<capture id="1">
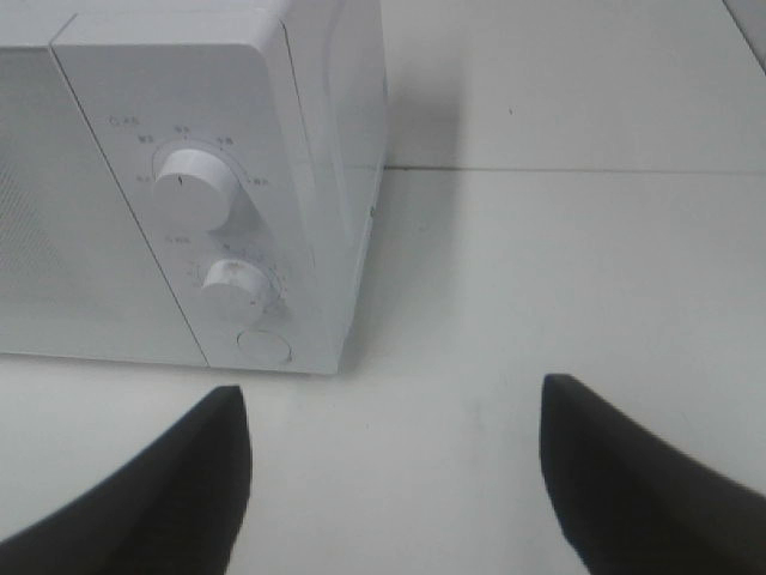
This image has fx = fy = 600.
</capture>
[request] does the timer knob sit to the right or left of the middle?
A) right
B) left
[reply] B
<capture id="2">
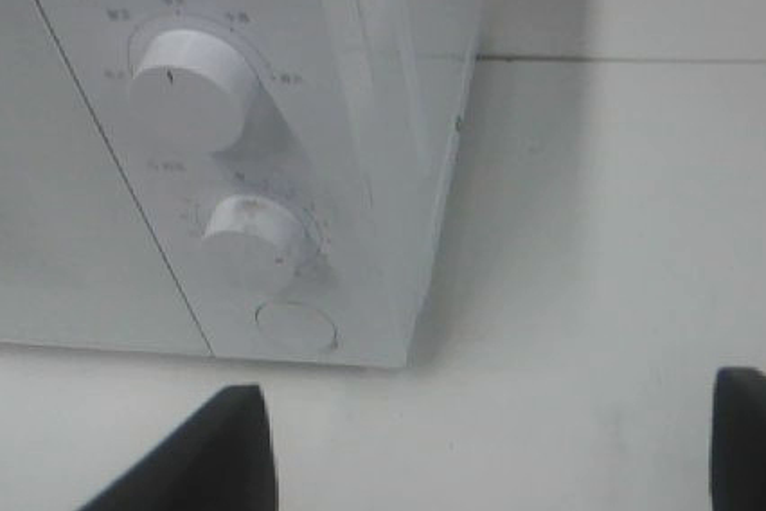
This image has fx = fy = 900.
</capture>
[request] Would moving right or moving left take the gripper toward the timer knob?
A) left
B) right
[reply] A
